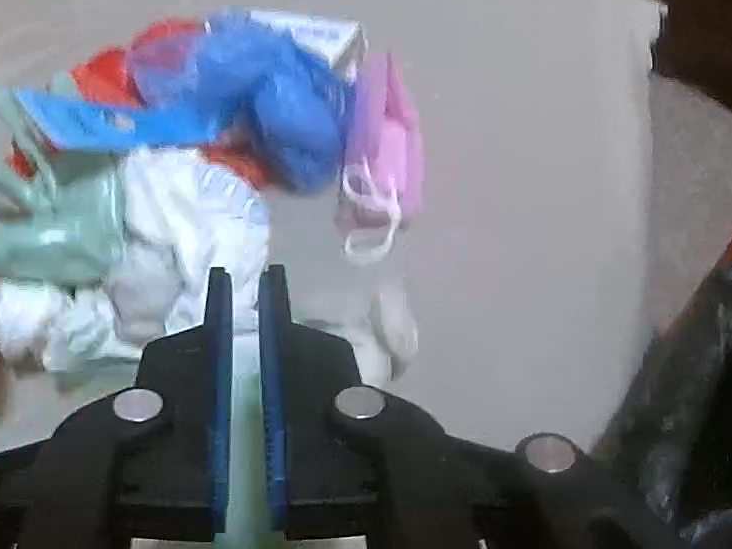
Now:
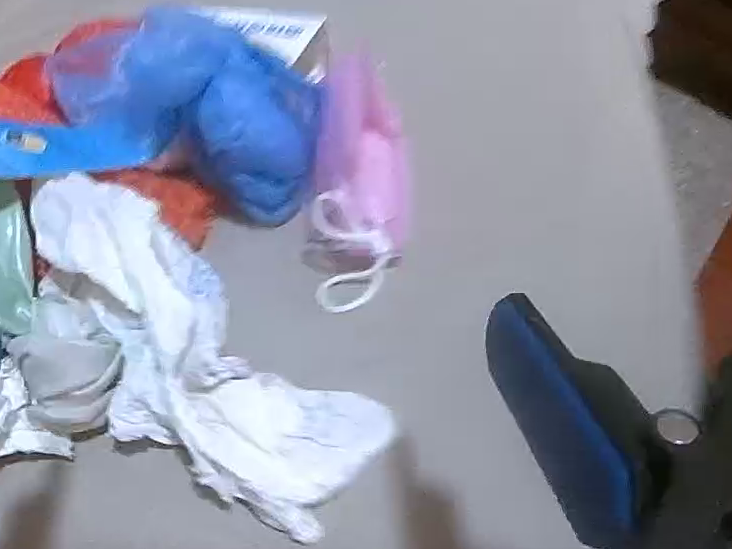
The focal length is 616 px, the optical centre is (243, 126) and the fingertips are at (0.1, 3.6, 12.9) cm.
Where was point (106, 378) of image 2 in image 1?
[178, 301]
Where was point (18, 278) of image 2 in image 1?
[112, 227]
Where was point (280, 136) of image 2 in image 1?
[320, 123]
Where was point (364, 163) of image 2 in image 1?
[384, 145]
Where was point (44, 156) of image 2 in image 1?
[135, 134]
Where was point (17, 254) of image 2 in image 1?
[112, 209]
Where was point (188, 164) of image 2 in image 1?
[246, 143]
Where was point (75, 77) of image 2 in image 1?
[152, 70]
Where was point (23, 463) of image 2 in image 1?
[114, 365]
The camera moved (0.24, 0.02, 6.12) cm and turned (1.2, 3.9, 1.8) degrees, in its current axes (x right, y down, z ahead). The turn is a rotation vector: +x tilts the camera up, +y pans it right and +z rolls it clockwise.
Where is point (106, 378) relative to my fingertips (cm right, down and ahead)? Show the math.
In image 1: (178, 301)
Lens distortion: too large to triangulate
Depth ≈ 16.7 cm
Right of the camera ≈ -4.0 cm
Down from the camera ≈ 7.4 cm
From the fingertips = (right, down, depth) − fingertips = (-4.0, 7.4, 16.7) − (0.1, 3.6, 12.9) = (-4.1, 3.8, 3.8) cm
Between the fingers? no
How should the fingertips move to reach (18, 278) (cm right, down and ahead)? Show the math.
In image 1: (112, 227)
Lens distortion: too large to triangulate
Depth ≈ 17.9 cm
Right of the camera ≈ -7.0 cm
Down from the camera ≈ 4.7 cm
From the fingertips = (right, down, depth) − fingertips = (-7.0, 4.7, 17.9) − (0.1, 3.6, 12.9) = (-7.1, 1.1, 5.0) cm
Between the fingers? no
